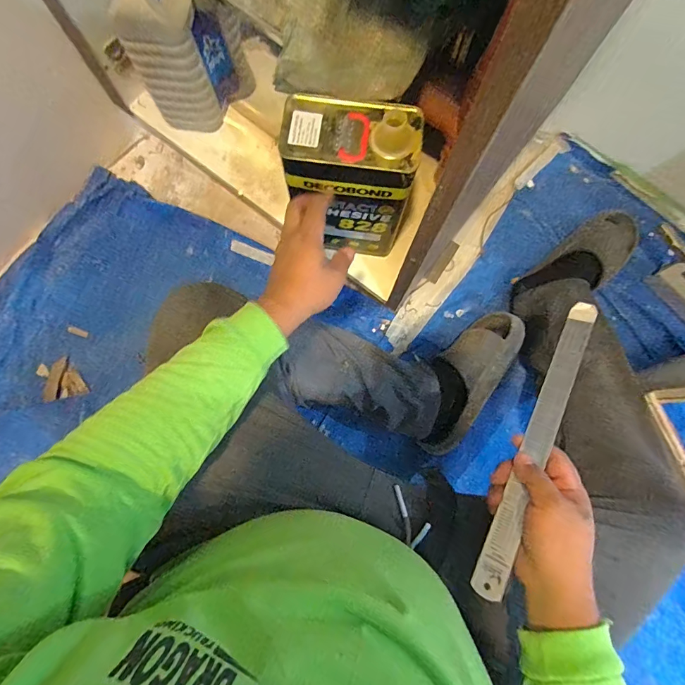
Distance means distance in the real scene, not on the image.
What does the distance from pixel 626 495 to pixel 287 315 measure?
435 mm

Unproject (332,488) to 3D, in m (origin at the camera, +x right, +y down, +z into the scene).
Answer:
(-0.011, 0.164, 0.441)

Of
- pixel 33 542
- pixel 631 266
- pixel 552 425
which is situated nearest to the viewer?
pixel 33 542

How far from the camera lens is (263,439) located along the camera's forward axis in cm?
44.9

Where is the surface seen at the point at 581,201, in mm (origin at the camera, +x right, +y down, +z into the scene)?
(514, -303, 847)

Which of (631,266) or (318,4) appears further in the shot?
(631,266)

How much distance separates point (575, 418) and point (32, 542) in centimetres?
60.5

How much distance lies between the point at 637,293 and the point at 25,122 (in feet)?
4.111

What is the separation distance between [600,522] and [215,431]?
439 millimetres

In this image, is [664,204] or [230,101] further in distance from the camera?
[664,204]

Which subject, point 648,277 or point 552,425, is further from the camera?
point 648,277

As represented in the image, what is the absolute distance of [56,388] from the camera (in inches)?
29.47

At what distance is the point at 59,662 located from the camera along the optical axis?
179 millimetres

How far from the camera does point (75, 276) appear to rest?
0.777m

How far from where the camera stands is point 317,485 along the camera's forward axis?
1.455 ft

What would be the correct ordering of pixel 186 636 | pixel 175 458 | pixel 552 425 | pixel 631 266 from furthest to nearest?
pixel 631 266 → pixel 552 425 → pixel 175 458 → pixel 186 636

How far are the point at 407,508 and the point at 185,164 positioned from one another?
809mm

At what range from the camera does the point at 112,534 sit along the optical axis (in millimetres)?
283

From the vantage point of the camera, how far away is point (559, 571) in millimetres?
336

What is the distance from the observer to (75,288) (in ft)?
2.560

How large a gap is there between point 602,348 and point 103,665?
2.396 feet

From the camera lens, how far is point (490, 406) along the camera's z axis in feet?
2.450

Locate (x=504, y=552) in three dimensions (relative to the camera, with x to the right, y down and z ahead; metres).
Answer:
(0.156, 0.201, 0.377)
